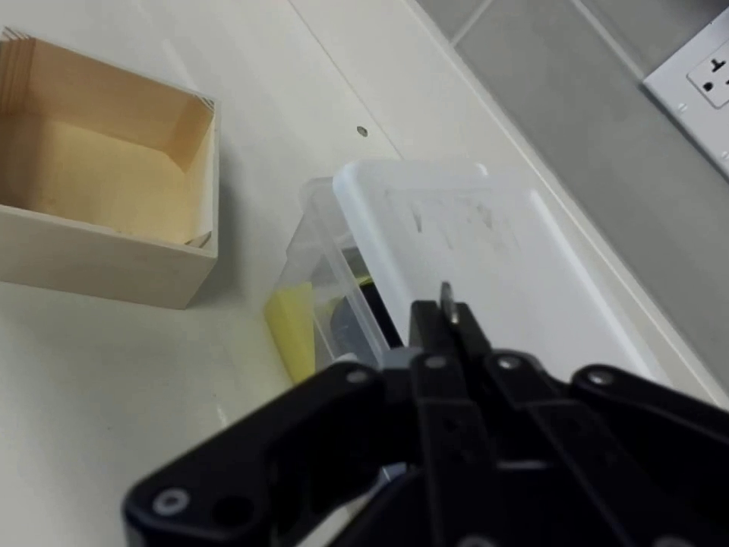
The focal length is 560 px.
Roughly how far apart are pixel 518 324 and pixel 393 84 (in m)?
0.325

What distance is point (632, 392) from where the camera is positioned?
0.389ft

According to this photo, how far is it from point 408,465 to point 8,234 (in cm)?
23.6

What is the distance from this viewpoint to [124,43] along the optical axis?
0.434 m

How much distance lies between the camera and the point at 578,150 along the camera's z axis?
480 millimetres

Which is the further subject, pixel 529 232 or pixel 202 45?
pixel 202 45

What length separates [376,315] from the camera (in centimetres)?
28.8

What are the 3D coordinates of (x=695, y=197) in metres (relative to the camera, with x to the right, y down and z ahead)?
(0.248, -0.057, 0.434)

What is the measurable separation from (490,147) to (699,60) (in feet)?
0.538

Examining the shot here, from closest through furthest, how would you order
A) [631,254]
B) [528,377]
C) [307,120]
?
[528,377] → [631,254] → [307,120]

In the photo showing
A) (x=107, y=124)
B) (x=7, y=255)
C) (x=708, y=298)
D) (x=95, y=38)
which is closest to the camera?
(x=7, y=255)

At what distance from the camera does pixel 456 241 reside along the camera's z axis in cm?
33.0

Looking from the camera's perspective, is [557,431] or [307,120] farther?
[307,120]

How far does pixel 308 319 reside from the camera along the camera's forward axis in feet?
1.115

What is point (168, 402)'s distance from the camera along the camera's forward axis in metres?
0.307

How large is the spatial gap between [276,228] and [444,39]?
25.4cm

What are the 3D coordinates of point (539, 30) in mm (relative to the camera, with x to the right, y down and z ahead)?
(145, -202, 473)

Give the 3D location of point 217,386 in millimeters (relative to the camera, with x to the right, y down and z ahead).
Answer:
(-88, 67, 328)

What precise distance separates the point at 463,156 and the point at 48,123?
34.6 centimetres

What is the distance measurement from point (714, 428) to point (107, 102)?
366mm

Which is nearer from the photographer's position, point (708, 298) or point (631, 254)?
point (708, 298)

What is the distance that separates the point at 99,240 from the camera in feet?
0.900

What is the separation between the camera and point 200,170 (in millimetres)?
357
